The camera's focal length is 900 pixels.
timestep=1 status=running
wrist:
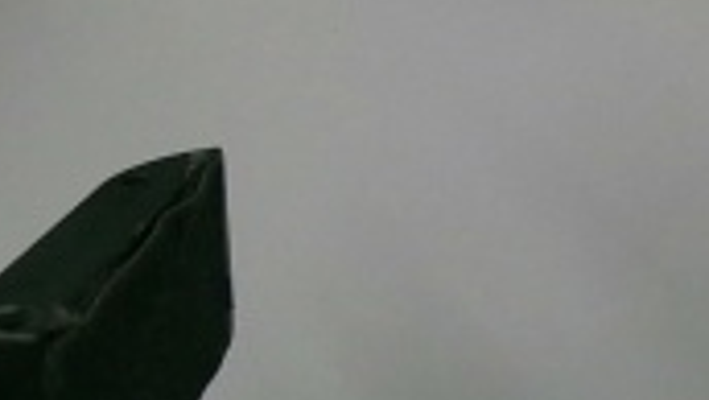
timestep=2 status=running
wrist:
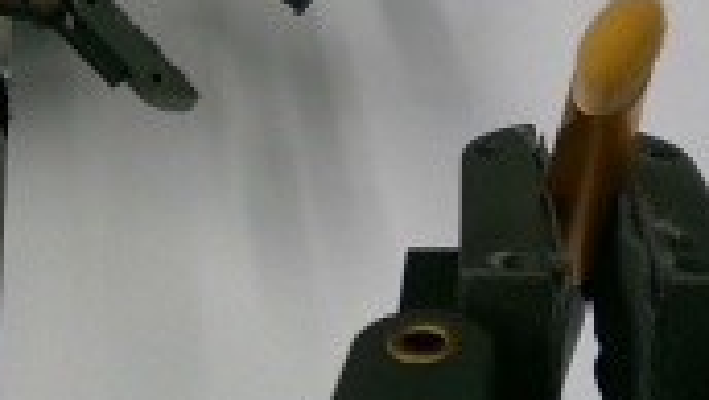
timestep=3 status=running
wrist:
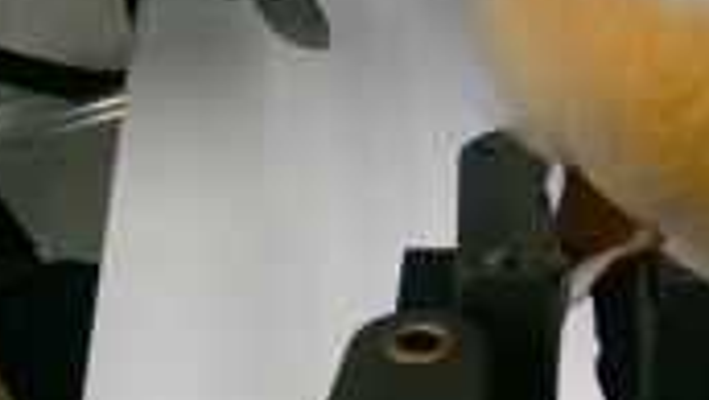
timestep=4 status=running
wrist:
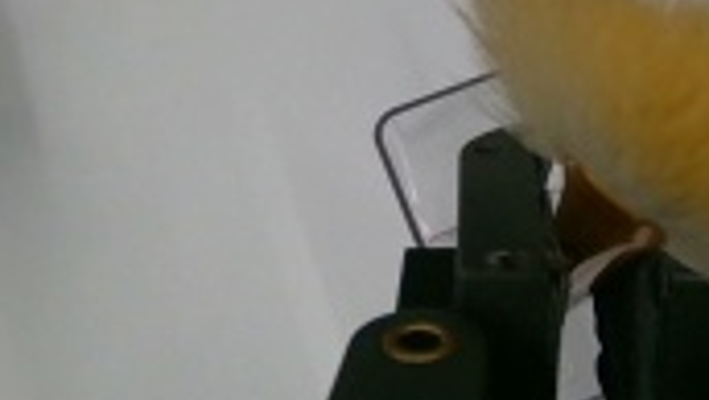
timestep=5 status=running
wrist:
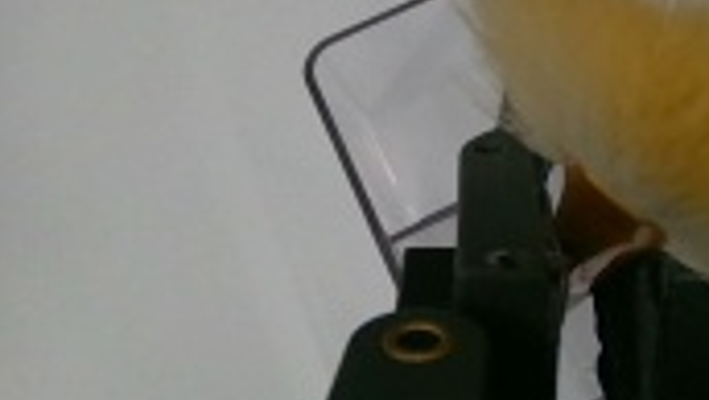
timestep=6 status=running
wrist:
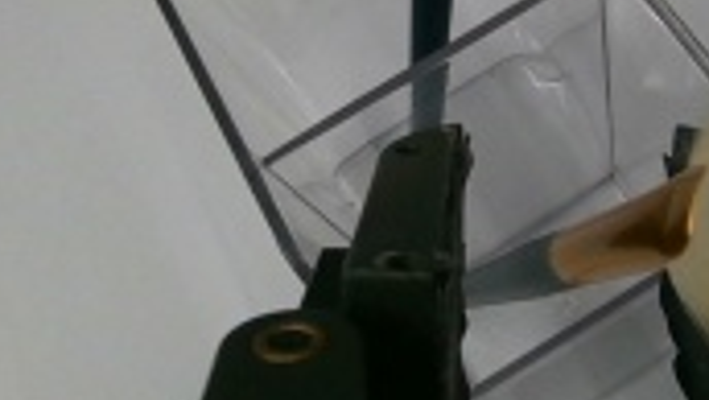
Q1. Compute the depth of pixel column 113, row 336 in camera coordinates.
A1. 243 millimeters

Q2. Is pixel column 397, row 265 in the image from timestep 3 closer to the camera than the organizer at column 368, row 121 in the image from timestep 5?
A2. no

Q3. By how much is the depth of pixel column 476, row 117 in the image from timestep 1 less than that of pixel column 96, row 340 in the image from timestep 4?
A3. 133 millimeters

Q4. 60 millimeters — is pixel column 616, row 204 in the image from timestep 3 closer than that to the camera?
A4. no

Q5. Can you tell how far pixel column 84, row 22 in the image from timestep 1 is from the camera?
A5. 261 millimeters

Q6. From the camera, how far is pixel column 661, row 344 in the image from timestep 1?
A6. 159 millimeters

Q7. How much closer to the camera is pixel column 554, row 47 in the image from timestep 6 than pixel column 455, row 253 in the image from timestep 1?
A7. 40 millimeters

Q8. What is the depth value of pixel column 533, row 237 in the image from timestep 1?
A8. 180 millimeters

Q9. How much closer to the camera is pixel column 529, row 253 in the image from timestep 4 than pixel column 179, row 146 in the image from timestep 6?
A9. 172 millimeters

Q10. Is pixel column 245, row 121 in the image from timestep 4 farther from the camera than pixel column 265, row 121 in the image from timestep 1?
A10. yes

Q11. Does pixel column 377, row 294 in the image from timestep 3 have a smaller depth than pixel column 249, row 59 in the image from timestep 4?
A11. yes

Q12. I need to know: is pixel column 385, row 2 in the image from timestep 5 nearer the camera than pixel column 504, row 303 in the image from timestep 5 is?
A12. no

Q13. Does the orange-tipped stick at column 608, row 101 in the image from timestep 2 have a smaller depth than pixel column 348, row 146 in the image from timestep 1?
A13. yes

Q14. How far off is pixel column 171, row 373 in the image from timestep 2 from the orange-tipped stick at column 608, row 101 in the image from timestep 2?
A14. 254 millimeters

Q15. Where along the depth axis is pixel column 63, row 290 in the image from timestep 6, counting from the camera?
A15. 251 millimeters

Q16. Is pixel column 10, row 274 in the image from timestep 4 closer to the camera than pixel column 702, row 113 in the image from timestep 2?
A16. no

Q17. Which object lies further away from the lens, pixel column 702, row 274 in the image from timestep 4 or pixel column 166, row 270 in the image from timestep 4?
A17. pixel column 166, row 270 in the image from timestep 4

